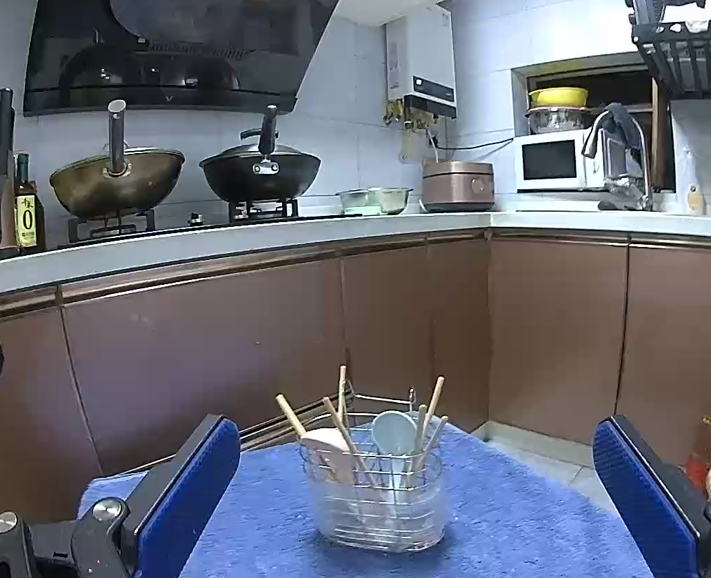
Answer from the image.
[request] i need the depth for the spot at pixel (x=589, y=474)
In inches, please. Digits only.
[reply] 43.3
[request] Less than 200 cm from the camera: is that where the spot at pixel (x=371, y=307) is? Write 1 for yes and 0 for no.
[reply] 1
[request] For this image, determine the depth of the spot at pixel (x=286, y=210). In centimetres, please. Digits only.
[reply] 110.3
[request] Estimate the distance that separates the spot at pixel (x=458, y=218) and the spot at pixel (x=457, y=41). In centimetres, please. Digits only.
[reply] 124.3
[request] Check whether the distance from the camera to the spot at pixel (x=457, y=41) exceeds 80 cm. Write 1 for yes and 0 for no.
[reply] 1
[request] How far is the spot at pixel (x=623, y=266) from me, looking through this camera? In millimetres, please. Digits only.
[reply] 973
